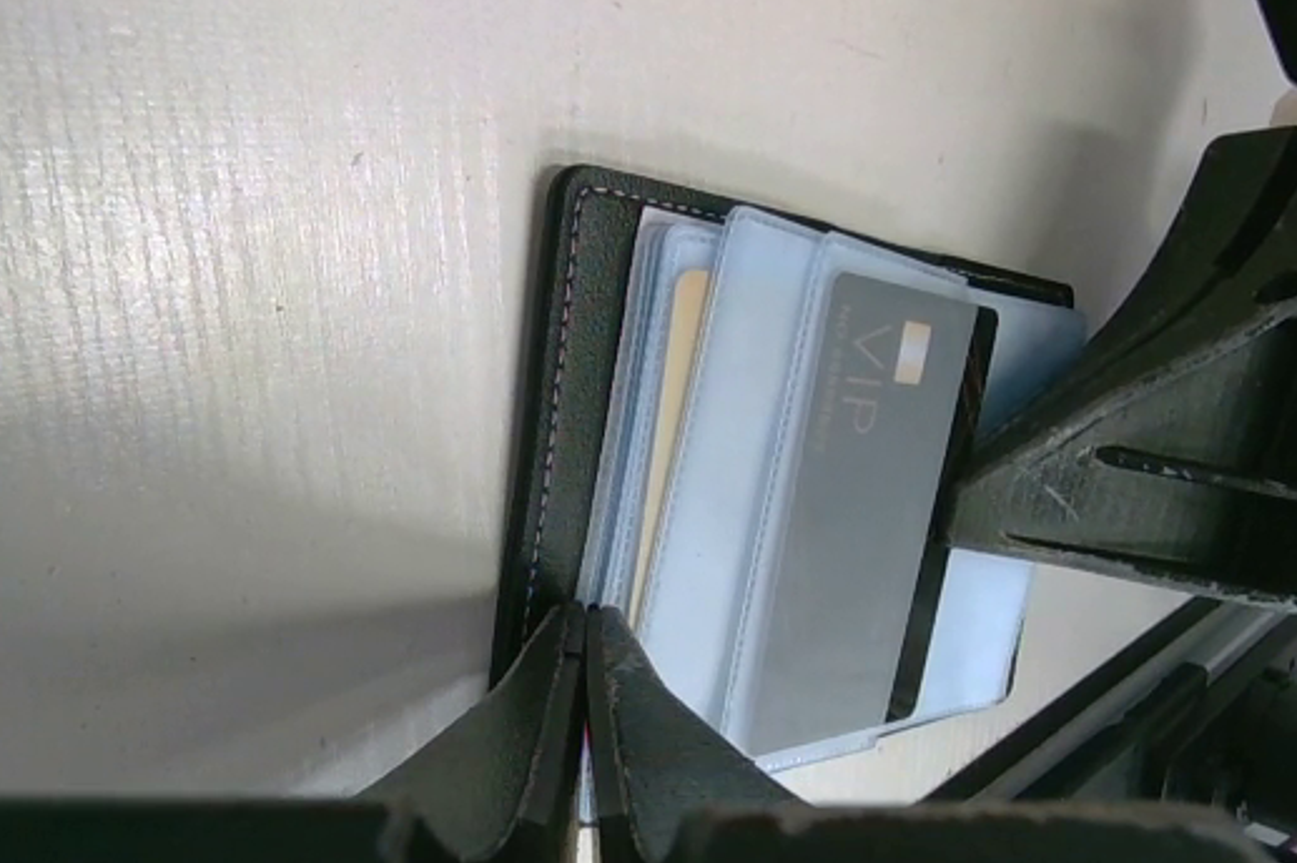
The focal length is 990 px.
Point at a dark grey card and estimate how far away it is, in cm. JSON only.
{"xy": [899, 372], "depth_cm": 17.7}
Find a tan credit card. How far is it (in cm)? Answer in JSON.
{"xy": [693, 284], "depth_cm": 14.3}
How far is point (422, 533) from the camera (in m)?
0.133
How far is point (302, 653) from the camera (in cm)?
12.4
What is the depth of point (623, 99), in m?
0.139
